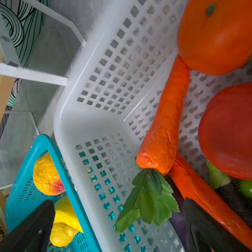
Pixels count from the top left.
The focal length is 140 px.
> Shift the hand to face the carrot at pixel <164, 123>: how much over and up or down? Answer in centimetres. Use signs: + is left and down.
-5.2, -2.0
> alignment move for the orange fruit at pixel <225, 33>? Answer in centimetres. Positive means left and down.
-8.4, -9.7
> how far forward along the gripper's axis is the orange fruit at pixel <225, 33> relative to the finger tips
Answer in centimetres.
6.4
